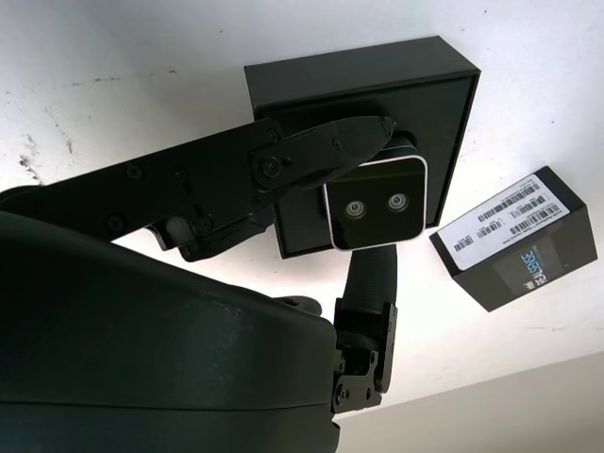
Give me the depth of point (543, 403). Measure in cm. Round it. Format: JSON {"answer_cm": 66}
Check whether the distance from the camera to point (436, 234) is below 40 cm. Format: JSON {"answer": true}
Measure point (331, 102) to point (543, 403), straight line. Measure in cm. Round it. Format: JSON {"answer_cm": 76}
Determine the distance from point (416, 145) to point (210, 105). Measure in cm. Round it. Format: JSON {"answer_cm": 9}
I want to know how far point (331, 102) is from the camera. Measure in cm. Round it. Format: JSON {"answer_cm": 13}
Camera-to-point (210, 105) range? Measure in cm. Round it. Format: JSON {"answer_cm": 16}
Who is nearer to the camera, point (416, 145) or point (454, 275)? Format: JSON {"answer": "point (416, 145)"}
